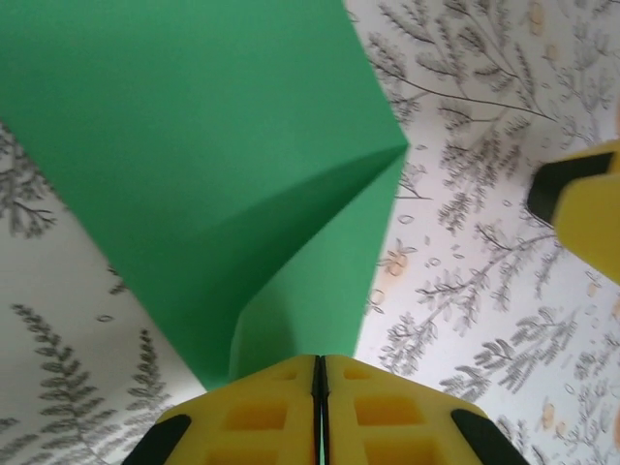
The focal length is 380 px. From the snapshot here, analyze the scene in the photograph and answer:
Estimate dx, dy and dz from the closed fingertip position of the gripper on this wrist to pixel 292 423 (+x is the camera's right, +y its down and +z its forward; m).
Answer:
(-0.005, -0.004, -0.033)

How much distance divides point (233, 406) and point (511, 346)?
16.1 centimetres

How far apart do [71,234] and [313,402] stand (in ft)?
0.225

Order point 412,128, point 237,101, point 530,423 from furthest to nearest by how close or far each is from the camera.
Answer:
point 530,423, point 412,128, point 237,101

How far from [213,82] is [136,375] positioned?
8.1 cm

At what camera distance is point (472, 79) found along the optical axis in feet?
0.496

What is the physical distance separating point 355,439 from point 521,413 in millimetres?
181

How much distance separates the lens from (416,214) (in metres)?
0.143

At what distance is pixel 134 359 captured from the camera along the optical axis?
0.099 meters

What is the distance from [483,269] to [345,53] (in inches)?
4.27

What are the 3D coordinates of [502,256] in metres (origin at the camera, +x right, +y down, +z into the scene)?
(0.086, 0.011, 0.172)

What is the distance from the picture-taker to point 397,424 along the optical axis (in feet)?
0.231

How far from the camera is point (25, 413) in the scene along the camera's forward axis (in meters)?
0.088

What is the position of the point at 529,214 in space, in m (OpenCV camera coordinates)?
(0.103, -0.009, 0.179)

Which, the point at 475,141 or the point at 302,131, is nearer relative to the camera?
the point at 302,131

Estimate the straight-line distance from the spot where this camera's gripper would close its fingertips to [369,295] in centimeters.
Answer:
4.7

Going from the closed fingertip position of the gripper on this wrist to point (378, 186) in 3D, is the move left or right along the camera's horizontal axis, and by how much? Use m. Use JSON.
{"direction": "right", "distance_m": 0.020}

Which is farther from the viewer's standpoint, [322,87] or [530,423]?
[530,423]

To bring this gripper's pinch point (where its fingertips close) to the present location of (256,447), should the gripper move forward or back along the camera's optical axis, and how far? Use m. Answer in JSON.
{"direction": "back", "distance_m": 0.037}

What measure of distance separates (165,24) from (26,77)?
33 millimetres

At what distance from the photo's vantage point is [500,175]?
166 mm

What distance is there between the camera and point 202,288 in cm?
10.4

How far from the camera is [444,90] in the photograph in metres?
0.144

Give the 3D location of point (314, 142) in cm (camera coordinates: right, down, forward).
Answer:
(0.0, -2.8, 11.7)

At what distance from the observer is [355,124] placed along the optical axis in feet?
0.405

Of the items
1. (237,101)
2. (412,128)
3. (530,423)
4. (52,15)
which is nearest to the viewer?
(52,15)

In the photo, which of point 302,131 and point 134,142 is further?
point 302,131
